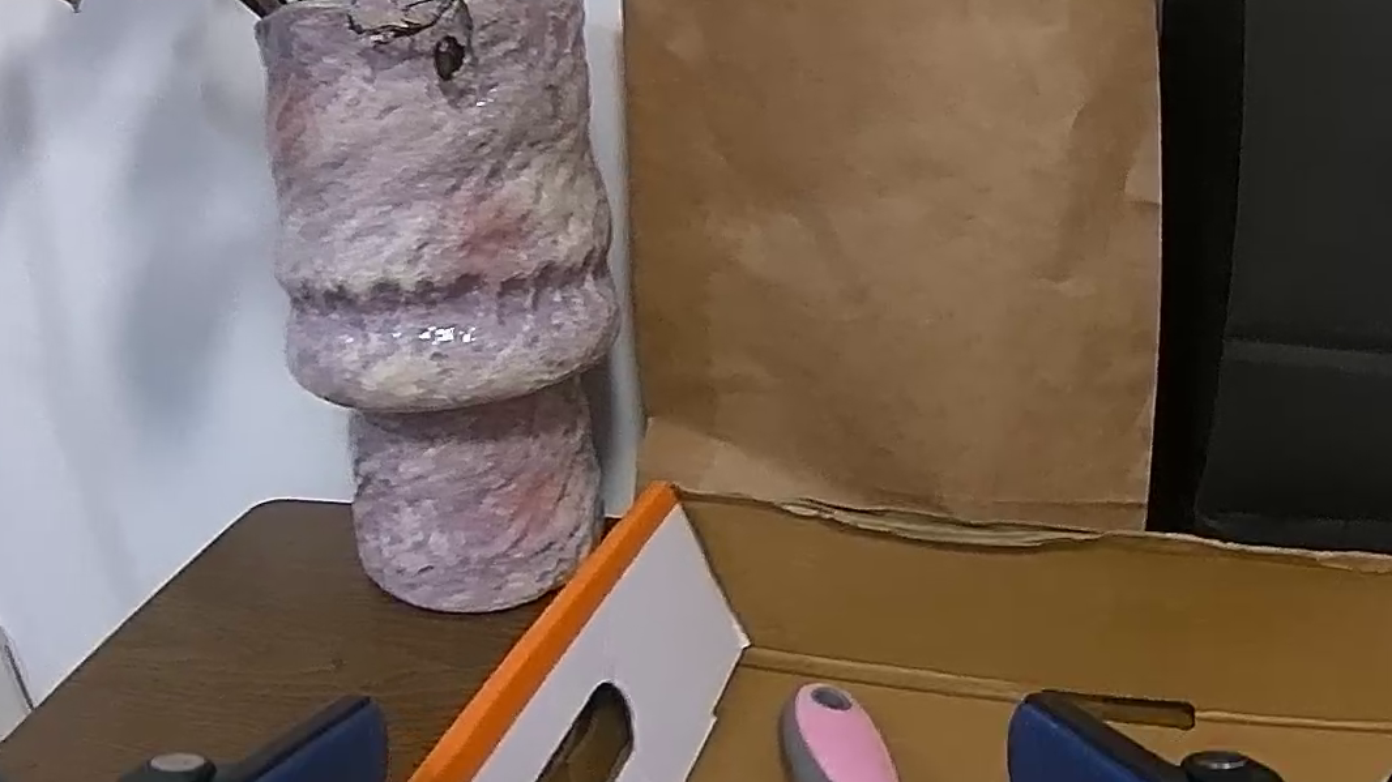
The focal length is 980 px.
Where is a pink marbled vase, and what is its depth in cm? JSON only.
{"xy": [440, 201], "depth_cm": 29.8}
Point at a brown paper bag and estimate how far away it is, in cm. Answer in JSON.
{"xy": [889, 131], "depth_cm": 32.2}
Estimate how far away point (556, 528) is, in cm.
37.9
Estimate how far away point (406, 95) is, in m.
0.28
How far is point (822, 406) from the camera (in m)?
0.36
